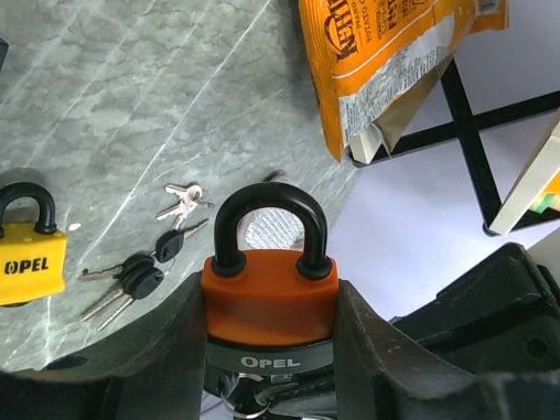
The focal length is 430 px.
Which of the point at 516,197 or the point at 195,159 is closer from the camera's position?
the point at 195,159

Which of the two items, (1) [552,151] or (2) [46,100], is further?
(1) [552,151]

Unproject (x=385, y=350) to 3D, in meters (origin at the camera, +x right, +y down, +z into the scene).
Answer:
(0.021, 0.028, 0.083)

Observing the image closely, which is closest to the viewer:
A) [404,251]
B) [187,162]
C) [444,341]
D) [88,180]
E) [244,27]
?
[444,341]

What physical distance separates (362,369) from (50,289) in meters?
0.214

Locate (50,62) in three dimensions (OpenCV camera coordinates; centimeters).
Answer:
(-11.1, -7.1, 21.5)

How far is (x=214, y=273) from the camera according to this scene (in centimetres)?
13.2

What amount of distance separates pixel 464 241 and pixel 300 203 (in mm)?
649

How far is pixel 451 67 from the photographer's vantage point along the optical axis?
2.013 feet

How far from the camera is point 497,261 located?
183mm

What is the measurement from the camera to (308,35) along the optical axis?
326mm

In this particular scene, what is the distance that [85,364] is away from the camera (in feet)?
0.237

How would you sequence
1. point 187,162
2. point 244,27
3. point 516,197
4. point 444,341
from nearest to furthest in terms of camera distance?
point 444,341, point 244,27, point 187,162, point 516,197

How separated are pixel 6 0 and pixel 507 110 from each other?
1.931ft

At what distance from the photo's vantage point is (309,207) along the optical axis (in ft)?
0.381

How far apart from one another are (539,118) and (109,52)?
0.564 meters

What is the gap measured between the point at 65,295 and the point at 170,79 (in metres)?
0.163

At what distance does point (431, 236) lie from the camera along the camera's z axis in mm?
714

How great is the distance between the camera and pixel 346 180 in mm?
670

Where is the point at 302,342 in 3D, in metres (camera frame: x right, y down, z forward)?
(0.007, 0.042, 0.134)

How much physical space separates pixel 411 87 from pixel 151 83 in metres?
0.317

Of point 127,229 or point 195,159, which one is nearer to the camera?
point 127,229

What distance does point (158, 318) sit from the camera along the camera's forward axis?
0.331 feet
